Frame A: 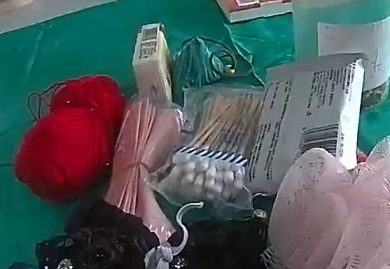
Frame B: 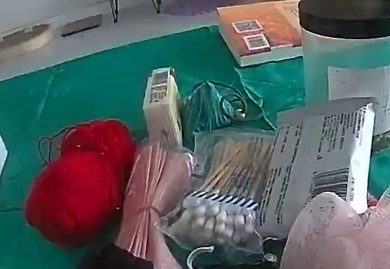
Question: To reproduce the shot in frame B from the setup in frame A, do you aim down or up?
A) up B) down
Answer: A) up

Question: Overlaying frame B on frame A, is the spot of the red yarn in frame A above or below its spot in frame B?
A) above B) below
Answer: A) above

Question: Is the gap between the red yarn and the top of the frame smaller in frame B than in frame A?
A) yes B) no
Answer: B) no

